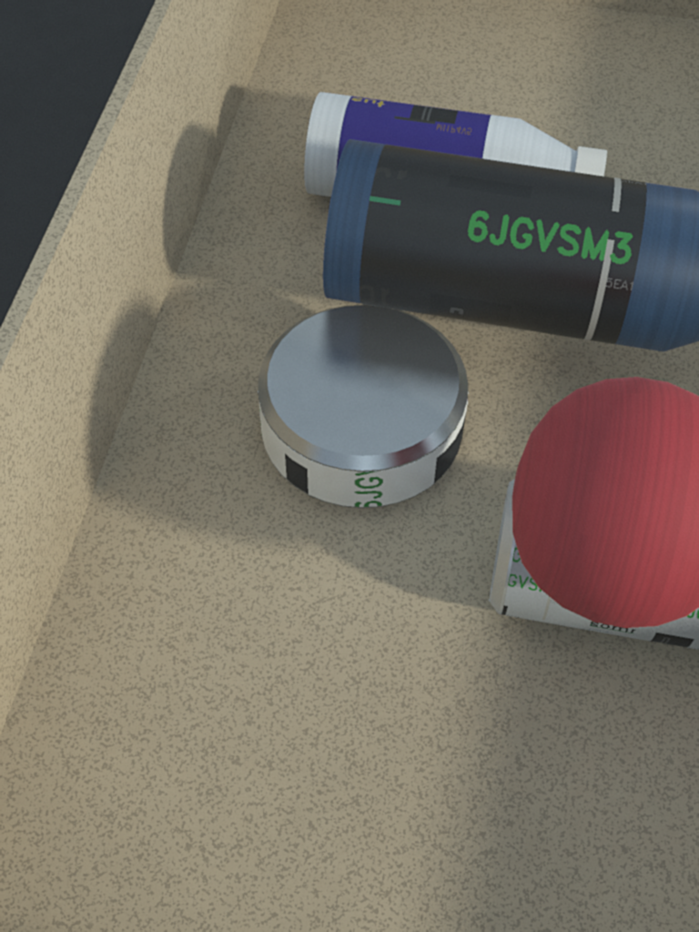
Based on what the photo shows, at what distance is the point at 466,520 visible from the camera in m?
0.498

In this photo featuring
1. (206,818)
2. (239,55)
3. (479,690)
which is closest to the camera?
(206,818)

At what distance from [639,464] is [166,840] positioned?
0.206 metres

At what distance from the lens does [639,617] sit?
1.232 ft

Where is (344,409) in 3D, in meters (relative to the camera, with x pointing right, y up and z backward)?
(-0.002, 0.022, -0.485)

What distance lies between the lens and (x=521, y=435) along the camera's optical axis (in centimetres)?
52.2

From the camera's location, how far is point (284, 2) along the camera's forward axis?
0.691m

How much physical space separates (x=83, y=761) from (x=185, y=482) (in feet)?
0.402

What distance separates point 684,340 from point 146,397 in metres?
0.226

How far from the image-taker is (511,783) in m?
0.436

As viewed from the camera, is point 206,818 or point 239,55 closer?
point 206,818

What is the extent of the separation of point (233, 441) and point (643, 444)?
209 millimetres

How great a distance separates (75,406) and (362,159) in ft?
0.484

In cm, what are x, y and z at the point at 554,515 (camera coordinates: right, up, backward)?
(6.1, -1.5, -36.8)

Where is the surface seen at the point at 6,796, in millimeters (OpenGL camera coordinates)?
(-120, -116, -432)

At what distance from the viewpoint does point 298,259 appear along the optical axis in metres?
0.579

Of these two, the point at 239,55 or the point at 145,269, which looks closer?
the point at 145,269

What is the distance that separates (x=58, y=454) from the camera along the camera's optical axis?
0.457 metres

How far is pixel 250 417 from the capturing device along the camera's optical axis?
0.526 m

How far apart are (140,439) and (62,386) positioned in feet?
0.247

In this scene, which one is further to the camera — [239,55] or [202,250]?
[239,55]

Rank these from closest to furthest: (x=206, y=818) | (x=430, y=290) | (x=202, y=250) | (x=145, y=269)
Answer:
(x=206, y=818) < (x=430, y=290) < (x=145, y=269) < (x=202, y=250)

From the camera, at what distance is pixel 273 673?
0.459 meters
